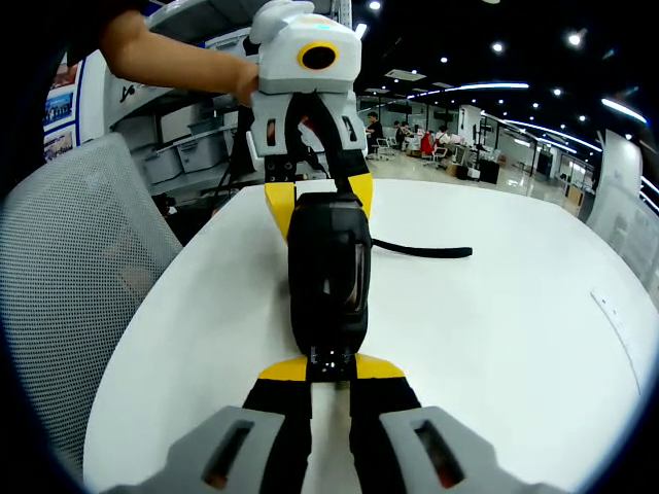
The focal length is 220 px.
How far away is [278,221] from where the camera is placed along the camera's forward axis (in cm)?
14.5

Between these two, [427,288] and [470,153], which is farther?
[470,153]

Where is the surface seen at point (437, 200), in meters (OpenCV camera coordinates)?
(0.198, -0.104, 0.379)

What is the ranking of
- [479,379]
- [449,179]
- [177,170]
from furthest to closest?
[449,179]
[177,170]
[479,379]

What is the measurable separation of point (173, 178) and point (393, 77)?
556.9 cm

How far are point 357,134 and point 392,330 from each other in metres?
0.155

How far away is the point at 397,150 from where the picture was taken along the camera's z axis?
5.110m

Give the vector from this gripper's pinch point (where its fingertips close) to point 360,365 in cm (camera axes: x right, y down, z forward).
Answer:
(0.8, -1.0, -3.5)

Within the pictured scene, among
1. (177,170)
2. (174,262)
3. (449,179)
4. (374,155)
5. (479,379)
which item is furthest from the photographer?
(374,155)

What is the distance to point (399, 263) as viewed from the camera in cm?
21.2

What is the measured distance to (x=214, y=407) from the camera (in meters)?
0.092

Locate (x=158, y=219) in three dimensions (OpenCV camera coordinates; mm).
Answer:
(-237, -46, 220)

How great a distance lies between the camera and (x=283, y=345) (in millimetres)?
136

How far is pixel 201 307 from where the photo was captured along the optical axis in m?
0.162

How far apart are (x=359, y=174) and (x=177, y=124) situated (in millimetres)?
2016

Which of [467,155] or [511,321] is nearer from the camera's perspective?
[511,321]

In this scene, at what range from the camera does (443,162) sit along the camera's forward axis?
4131 mm

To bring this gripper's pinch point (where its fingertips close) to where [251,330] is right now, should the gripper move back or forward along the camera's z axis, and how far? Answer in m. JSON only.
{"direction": "forward", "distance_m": 0.020}

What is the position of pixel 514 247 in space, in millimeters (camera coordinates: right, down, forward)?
(263, -9, 238)

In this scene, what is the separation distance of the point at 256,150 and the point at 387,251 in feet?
0.537

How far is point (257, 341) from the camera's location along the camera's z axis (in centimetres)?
13.8

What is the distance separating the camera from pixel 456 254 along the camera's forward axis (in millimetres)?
217

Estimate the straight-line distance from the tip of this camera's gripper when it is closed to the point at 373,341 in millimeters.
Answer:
26

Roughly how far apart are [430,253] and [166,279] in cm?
29.6

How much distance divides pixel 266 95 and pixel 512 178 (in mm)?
5790

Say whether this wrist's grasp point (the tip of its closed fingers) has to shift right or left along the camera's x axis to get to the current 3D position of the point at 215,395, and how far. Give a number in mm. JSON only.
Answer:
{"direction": "left", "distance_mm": 78}
